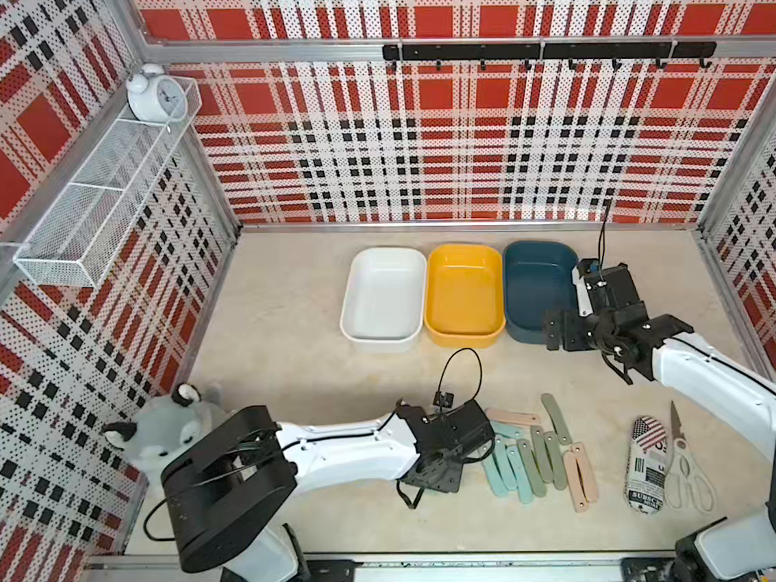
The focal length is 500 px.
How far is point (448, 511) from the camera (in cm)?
82.0
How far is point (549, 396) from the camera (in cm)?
95.4
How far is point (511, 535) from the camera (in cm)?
79.8
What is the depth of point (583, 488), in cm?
83.6
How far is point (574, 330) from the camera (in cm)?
80.5
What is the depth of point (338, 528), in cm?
81.8
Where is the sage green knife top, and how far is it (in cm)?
(547, 399), 95.3 cm
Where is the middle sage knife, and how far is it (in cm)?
(539, 449), 88.1 cm
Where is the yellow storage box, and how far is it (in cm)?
(464, 304), 108.5 cm
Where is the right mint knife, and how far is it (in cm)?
(526, 495), 83.5 cm
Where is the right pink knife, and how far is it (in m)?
(583, 485), 0.840 m
